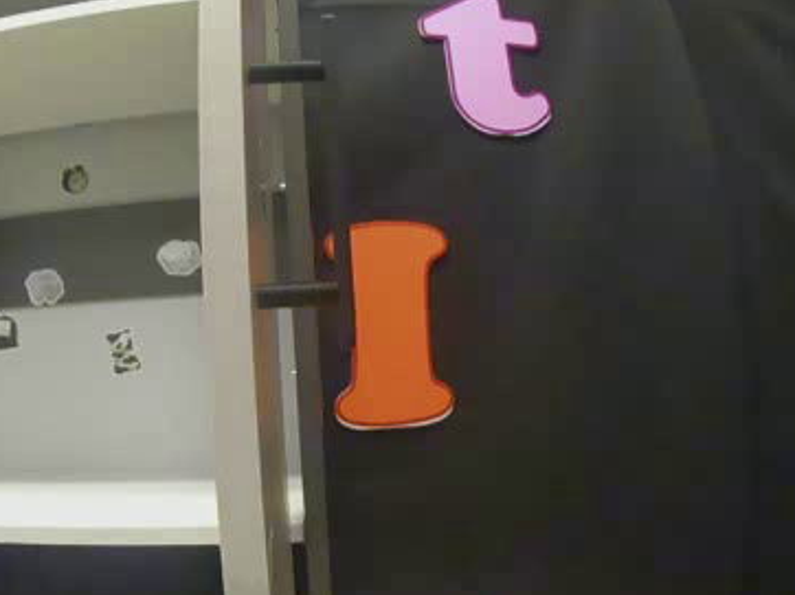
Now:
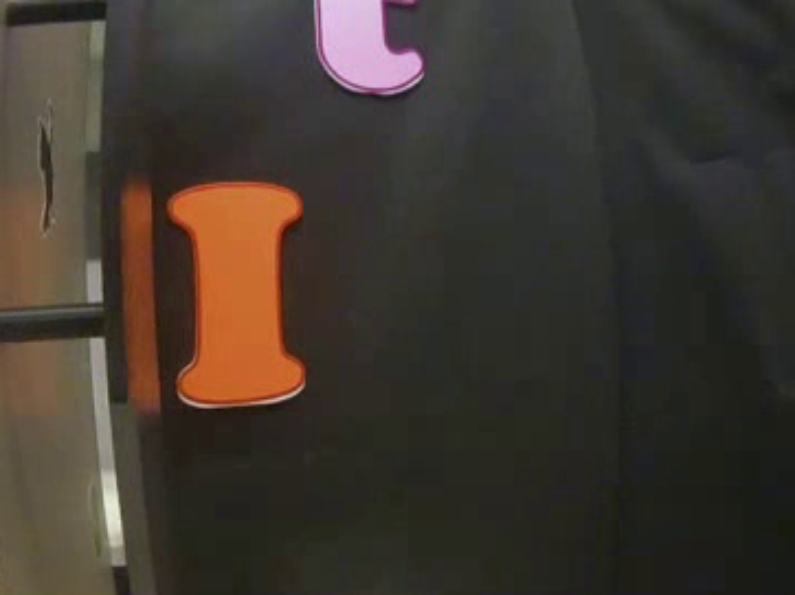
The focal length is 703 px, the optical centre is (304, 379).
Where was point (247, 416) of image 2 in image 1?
[401, 436]
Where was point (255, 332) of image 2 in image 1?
[407, 360]
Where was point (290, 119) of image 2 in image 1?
[431, 162]
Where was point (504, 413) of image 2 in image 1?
[639, 433]
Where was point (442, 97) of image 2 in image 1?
[570, 136]
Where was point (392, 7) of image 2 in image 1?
[516, 52]
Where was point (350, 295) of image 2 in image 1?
[495, 322]
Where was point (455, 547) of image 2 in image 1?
[596, 554]
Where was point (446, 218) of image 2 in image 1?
[581, 249]
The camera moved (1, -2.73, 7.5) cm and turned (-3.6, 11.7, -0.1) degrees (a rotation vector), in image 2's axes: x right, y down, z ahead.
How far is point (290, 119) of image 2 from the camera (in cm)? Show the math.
Match in image 1: (431, 162)
Lens distortion: too large to triangulate
Depth ≈ 84.0 cm
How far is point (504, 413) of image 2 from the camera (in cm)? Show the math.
Match in image 1: (639, 433)
Lens distortion: too large to triangulate
Depth ≈ 93.7 cm
